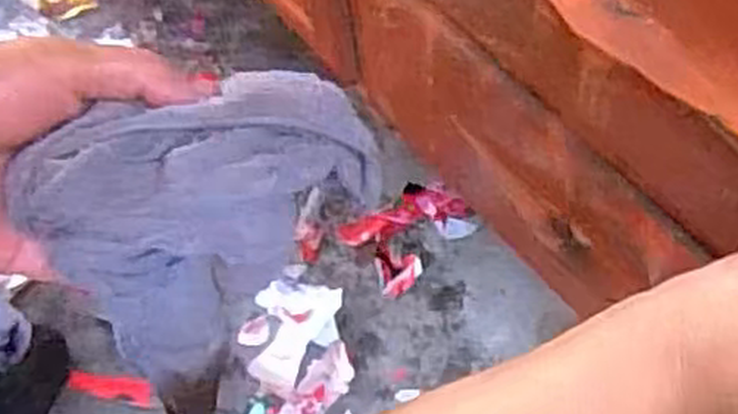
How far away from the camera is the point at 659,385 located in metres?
0.285

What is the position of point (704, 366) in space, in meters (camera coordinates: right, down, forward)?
(0.102, 0.049, 0.280)

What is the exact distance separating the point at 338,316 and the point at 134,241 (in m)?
0.518

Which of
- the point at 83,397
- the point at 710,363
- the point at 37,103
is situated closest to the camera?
the point at 710,363

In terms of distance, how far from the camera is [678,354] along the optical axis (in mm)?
285

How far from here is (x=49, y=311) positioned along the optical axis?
33.57 inches

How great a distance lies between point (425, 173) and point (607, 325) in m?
0.610

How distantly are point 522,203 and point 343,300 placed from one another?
0.315 meters

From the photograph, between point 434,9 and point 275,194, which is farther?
point 434,9

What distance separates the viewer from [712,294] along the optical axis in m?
0.289

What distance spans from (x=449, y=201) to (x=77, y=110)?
1.861ft

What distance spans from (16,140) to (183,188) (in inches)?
2.41

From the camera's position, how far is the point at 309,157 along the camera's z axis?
0.377 meters

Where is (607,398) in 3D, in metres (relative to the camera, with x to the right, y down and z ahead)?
(0.075, 0.060, 0.289)

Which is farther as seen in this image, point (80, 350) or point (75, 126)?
point (80, 350)

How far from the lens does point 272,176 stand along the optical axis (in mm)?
354

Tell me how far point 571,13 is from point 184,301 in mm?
200

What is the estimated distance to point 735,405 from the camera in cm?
28.1

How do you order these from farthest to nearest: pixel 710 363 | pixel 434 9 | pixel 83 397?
pixel 83 397 > pixel 434 9 > pixel 710 363

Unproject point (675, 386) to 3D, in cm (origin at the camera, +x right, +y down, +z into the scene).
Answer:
(9.5, 5.6, 28.4)

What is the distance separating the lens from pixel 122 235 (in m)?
0.342

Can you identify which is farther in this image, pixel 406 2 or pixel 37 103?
pixel 406 2

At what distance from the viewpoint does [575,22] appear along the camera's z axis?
0.392 m
